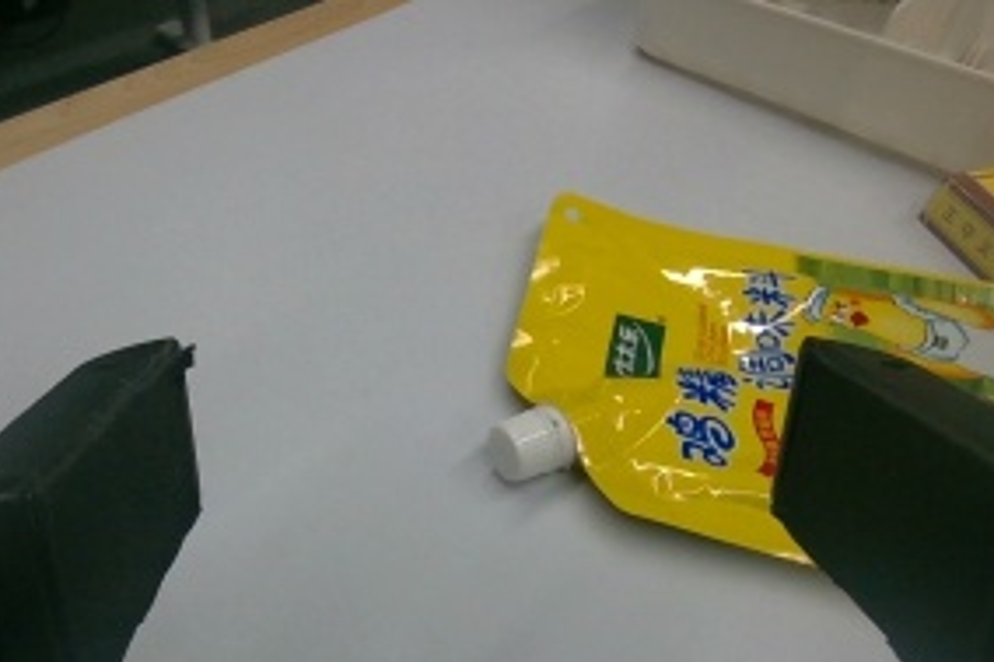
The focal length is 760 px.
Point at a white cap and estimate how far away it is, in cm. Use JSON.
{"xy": [533, 443], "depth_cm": 23.3}
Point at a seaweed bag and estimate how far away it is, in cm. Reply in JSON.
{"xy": [670, 313], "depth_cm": 28.8}
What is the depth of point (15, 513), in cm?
6.6
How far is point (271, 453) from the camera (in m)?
0.249
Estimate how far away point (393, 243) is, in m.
0.323
